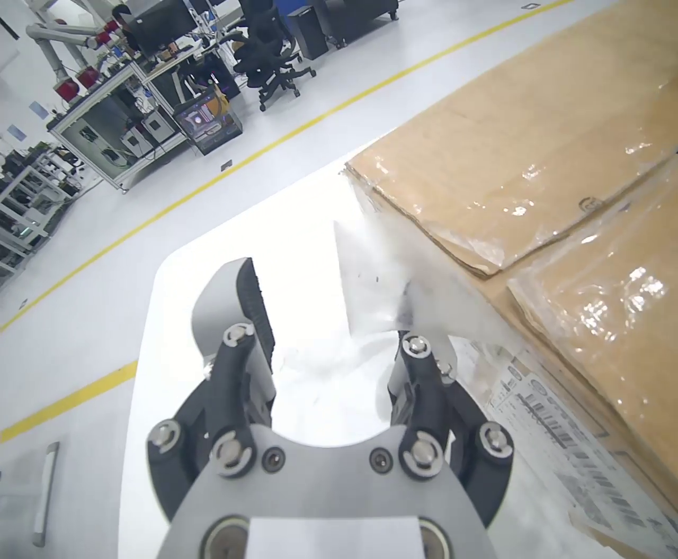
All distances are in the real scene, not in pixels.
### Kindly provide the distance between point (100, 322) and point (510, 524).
~221cm

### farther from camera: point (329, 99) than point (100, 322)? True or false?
true

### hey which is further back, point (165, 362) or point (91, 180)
point (91, 180)

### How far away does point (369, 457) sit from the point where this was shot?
~6cm

